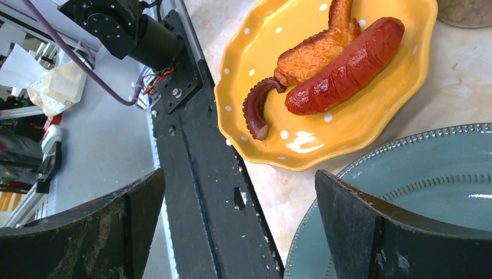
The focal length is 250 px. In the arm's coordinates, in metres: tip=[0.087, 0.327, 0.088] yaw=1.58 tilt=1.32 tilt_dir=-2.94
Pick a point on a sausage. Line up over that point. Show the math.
Sausage: pixel (364, 59)
Spot straight below the gripper: (299, 195)
Offset right in the picture: about 0.075 m
Offset up in the picture: about 0.076 m
Picture right, in the arm's axes = (cos(yaw), sin(yaw)) = (cos(1.58), sin(1.58)) = (-0.009, 1.000)
Picture up, in the arm's axes = (-sin(yaw), cos(yaw)) = (-1.000, -0.009)
Move = offset right * picture right + offset up * picture up = 0.075 * (-0.009, 1.000) + 0.076 * (-1.000, -0.009) = (-0.077, 0.074) m
Target = tip + move = (0.087, 0.327) + (-0.077, 0.074) = (0.010, 0.401) m
Distance to move = sqrt((-0.077)^2 + 0.074^2) = 0.107 m
Lined up to begin with (within 0.02 m)? 0.107 >= 0.02, so no
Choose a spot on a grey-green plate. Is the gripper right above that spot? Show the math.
Grey-green plate: pixel (426, 171)
Spot straight below the gripper: (299, 195)
Offset right in the picture: about 0.091 m
Offset up in the picture: about 0.001 m
Picture right, in the arm's axes = (cos(yaw), sin(yaw)) = (cos(1.58), sin(1.58)) = (-0.009, 1.000)
Picture up, in the arm's axes = (-sin(yaw), cos(yaw)) = (-1.000, -0.009)
Move = offset right * picture right + offset up * picture up = 0.091 * (-0.009, 1.000) + 0.001 * (-1.000, -0.009) = (-0.002, 0.091) m
Target = tip + move = (0.087, 0.327) + (-0.002, 0.091) = (0.085, 0.418) m
Distance to move = sqrt((-0.002)^2 + 0.091^2) = 0.091 m
Lined up (within 0.02 m)? 0.091 >= 0.02, so no
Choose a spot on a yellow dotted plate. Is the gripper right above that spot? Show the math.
Yellow dotted plate: pixel (310, 139)
Spot straight below the gripper: (299, 195)
Offset right in the picture: about 0.019 m
Offset up in the picture: about 0.042 m
Picture right, in the arm's axes = (cos(yaw), sin(yaw)) = (cos(1.58), sin(1.58)) = (-0.009, 1.000)
Picture up, in the arm's axes = (-sin(yaw), cos(yaw)) = (-1.000, -0.009)
Move = offset right * picture right + offset up * picture up = 0.019 * (-0.009, 1.000) + 0.042 * (-1.000, -0.009) = (-0.042, 0.019) m
Target = tip + move = (0.087, 0.327) + (-0.042, 0.019) = (0.045, 0.346) m
Distance to move = sqrt((-0.042)^2 + 0.019^2) = 0.046 m
Lined up (within 0.02 m)? 0.046 >= 0.02, so no
